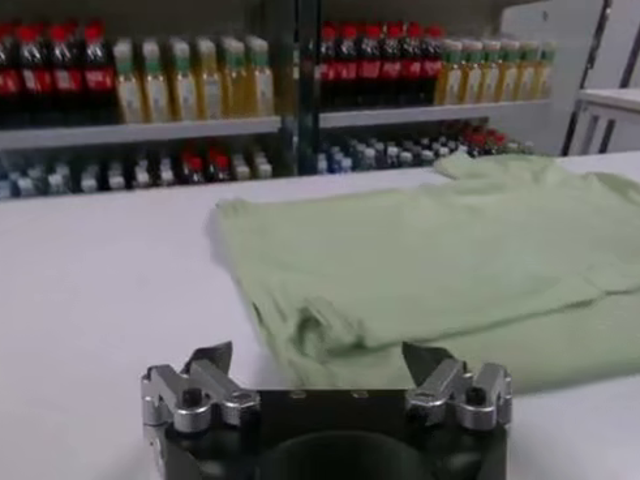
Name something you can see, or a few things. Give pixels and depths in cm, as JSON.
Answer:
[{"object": "bare tabletop", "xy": [33, 313], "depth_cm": 31.4}]

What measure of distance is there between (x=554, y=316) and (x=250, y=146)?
4.103 feet

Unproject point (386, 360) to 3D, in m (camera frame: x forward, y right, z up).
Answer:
(0.291, 0.044, -0.081)

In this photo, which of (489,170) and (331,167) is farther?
(331,167)

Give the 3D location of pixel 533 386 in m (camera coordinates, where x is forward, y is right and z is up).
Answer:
(0.278, 0.136, -0.094)

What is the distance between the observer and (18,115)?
1.03 meters

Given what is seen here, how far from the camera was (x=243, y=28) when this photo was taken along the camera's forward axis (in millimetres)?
1386

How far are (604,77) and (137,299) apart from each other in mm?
2861

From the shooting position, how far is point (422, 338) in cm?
31.3

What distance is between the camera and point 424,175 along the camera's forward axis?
628 mm

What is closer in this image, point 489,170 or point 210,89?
point 489,170

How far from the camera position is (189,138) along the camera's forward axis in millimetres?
1340

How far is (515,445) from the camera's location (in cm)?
23.9

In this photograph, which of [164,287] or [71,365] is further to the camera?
[164,287]

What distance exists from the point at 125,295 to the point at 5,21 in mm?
1262

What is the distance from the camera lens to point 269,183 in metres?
0.57

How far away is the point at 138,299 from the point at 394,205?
30.3 cm

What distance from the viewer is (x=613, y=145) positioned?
2.70 m
